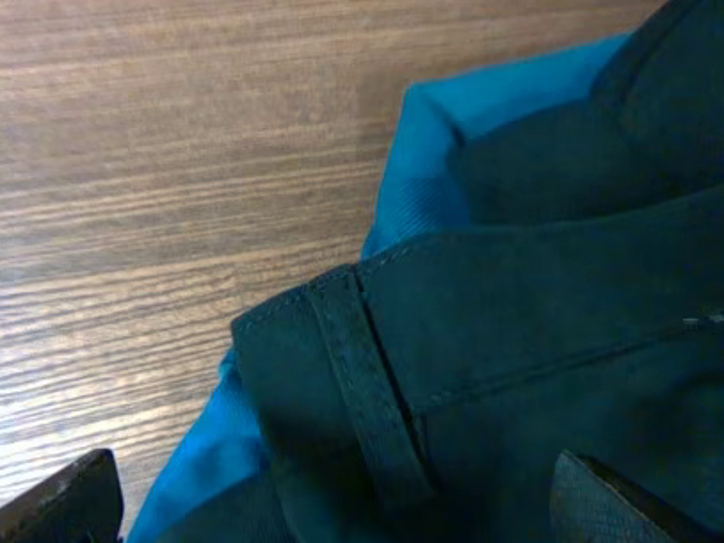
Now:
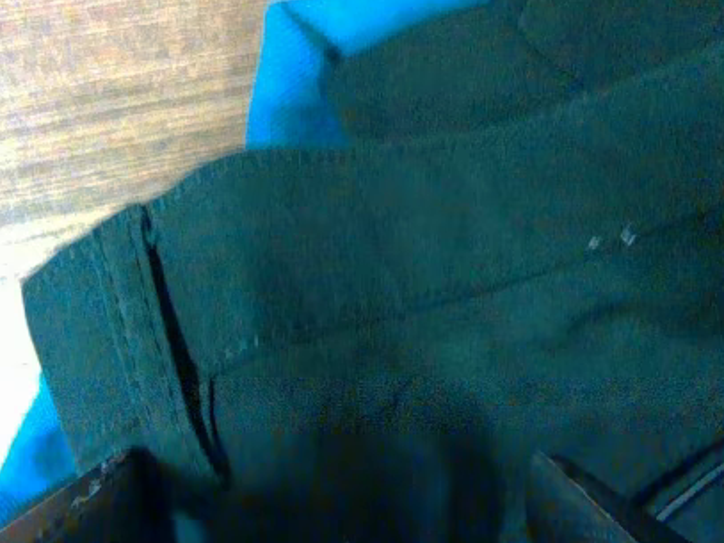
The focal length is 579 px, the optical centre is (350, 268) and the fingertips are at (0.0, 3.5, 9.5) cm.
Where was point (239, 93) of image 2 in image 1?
[368, 156]
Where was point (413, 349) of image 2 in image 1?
[562, 402]
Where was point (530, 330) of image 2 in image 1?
[644, 390]
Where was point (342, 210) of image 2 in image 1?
[507, 283]
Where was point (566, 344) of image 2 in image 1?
[672, 404]
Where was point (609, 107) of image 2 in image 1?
[704, 207]
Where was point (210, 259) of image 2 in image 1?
[418, 318]
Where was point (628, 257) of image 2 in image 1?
[719, 334]
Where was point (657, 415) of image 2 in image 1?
out of view
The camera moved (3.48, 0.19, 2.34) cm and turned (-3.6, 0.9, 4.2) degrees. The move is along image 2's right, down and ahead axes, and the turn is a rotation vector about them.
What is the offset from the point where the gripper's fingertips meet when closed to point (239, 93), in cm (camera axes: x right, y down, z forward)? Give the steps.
In image 1: (368, 156)
Lens distortion: small
Without the rotation = (368, 156) rotated by (3.6, -0.9, -4.2) degrees = (349, 117)
Shift in x = 349 - 239 = 110 px
Pixels from centre = 349 - 350 = -1 px
Depth = (focal length × move right - pixels from centre × move ahead) / shift = (579 × 3.48 - (-1) × 2.34) / 110 = (2014.92 - (-2.34)) / 110 = 2017.26 / 110 = 18.3 cm
Right of the camera = (x - centre x) × depth / focal length = (239 - 350) × 18.3 / 579 = -3.5 cm
Down from the camera = (y - centre y) × depth / focal length = (93 - 268) × 18.3 / 579 = -5.5 cm
Offset = (right, down, depth) - fingertips = (-3.5, -5.5, 18.3) - (0.0, 3.5, 9.5) = (-3.5, -9.0, 8.8) cm
Would the fingertips close on that exact spot? no
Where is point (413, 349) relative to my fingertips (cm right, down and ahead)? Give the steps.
In image 1: (562, 402)
Lens distortion: small
Without the rotation = (562, 402) rotated by (3.6, -0.9, -4.2) degrees = (557, 348)
Shift in x = 557 - 413 = 144 px
Pixels from centre = 557 - 350 = 207 px
Depth = (focal length × move right - pixels from centre × move ahead) / shift = (579 × 3.48 - 207 × 2.34) / 144 = (2014.92 - 484.38) / 144 = 1530.54 / 144 = 10.6 cm
Right of the camera = (x - centre x) × depth / focal length = (413 - 350) × 10.6 / 579 = 1.2 cm
Down from the camera = (y - centre y) × depth / focal length = (349 - 268) × 10.6 / 579 = 1.5 cm
Offset = (right, down, depth) - fingertips = (1.2, 1.5, 10.6) - (0.0, 3.5, 9.5) = (1.2, -2.0, 1.1) cm
Would the fingertips close on that exact spot? no
